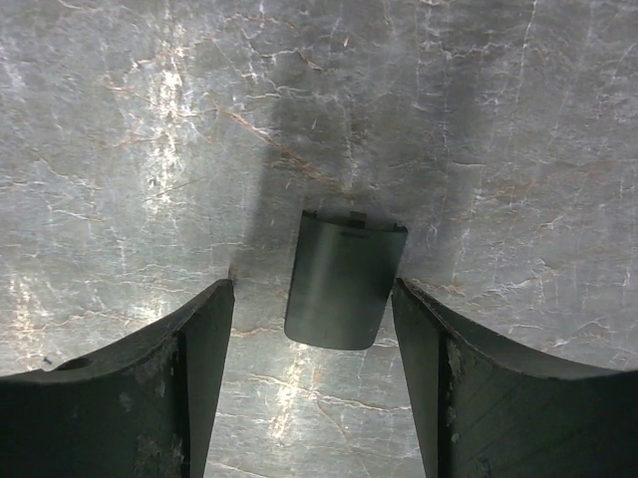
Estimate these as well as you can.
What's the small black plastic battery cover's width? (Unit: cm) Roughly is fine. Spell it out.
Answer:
Four centimetres.
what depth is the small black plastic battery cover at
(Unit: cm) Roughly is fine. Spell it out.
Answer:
Fourteen centimetres.
